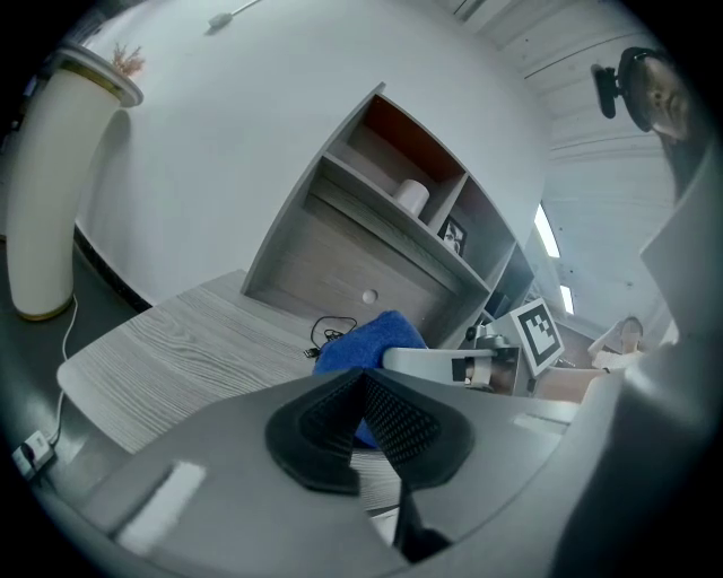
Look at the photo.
- Which is closer: pixel column 398, row 336, pixel column 363, row 309?
= pixel column 398, row 336
- Which is closer: pixel column 244, row 290, pixel column 346, row 201?
= pixel column 244, row 290
- Which is closer: pixel column 257, row 375, pixel column 218, row 255?
= pixel column 257, row 375
- the depth at pixel column 402, row 426 in inches? Digits only.
= 2.5
- Checking: how far is pixel column 218, row 255 from pixel column 244, row 290 in inches? Digits only.
= 8.8
